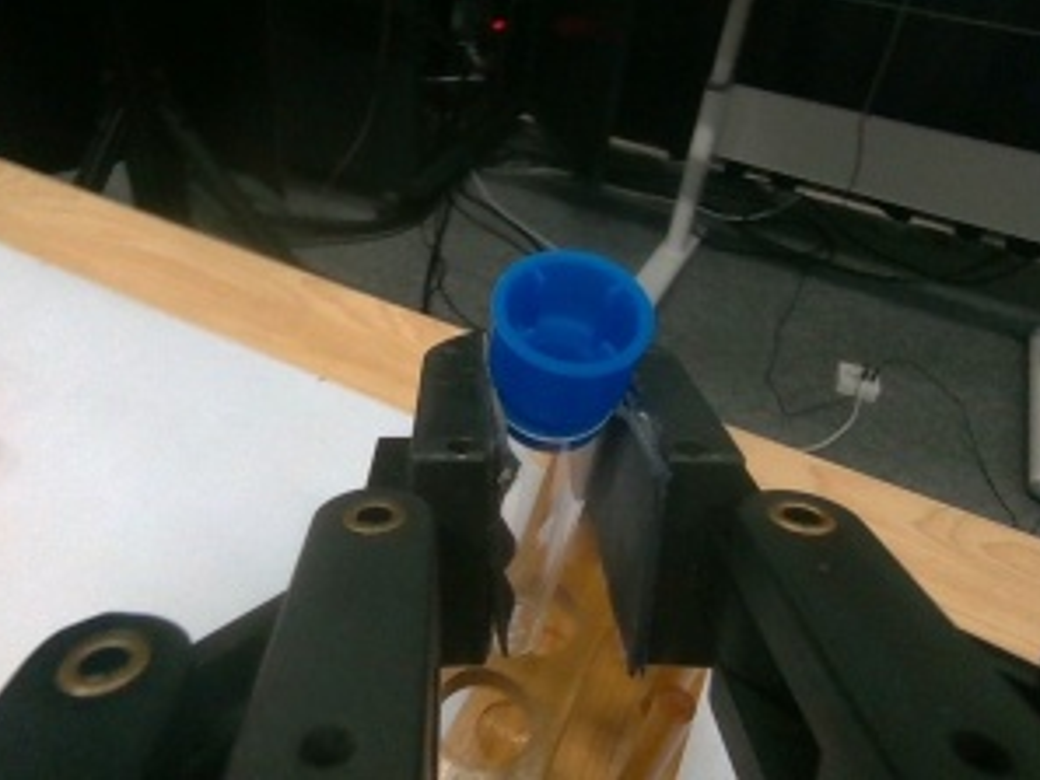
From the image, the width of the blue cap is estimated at 15 millimeters.
